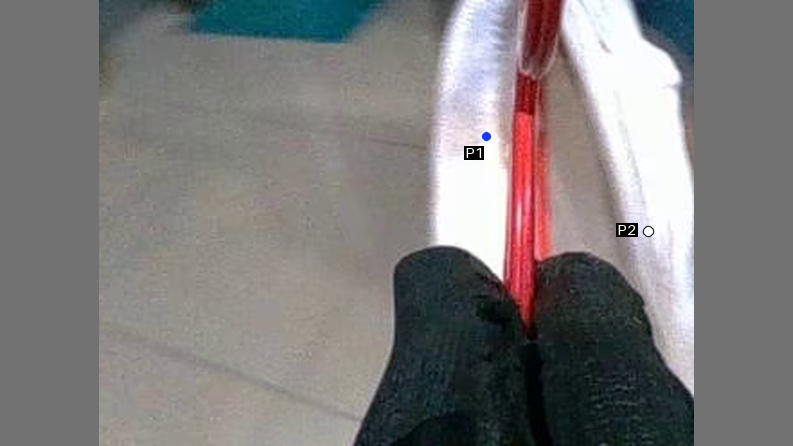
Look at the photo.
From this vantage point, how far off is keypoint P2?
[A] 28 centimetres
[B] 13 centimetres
[B]
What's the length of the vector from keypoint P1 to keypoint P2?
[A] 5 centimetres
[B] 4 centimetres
[B]
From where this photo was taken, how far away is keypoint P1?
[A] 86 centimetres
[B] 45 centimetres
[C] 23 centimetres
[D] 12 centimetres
[D]
